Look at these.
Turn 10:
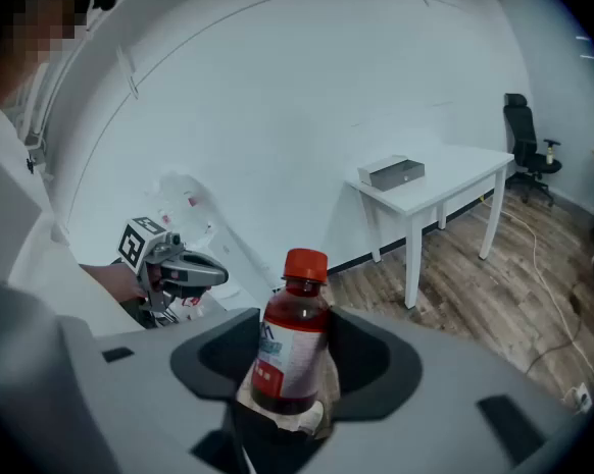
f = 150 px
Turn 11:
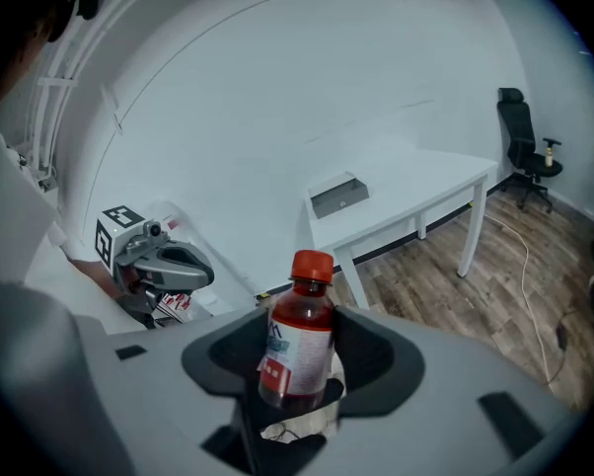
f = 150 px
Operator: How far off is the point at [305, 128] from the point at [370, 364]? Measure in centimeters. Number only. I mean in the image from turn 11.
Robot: 98.3
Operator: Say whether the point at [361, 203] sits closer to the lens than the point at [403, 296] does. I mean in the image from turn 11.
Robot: yes
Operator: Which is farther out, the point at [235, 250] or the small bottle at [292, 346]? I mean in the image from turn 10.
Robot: point at [235, 250]
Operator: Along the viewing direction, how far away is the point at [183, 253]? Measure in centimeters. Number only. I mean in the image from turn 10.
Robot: 24.2
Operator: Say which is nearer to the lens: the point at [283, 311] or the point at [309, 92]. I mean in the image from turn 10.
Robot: point at [283, 311]
